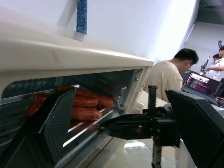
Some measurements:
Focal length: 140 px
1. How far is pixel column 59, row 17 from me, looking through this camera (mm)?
558 millimetres
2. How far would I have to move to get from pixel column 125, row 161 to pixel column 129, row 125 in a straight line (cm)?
12.2 centimetres
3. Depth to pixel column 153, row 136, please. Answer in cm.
18.9 centimetres
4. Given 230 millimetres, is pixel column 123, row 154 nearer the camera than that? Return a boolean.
False
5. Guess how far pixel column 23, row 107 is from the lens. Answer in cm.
24.4 centimetres
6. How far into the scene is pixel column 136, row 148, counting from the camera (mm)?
327 millimetres
